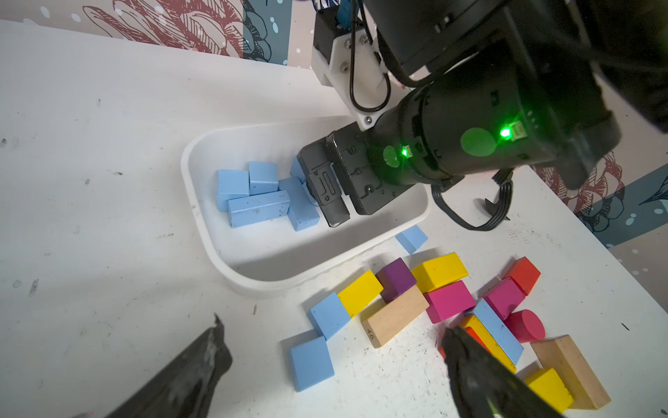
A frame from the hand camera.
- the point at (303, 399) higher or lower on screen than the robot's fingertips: lower
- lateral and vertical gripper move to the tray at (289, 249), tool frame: 0.046 meters left, 0.066 meters down
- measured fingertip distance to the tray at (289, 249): 0.163 meters
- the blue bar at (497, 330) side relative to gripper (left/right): right
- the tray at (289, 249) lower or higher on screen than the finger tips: higher
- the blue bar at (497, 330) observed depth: 0.263 meters
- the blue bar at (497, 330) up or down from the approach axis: down
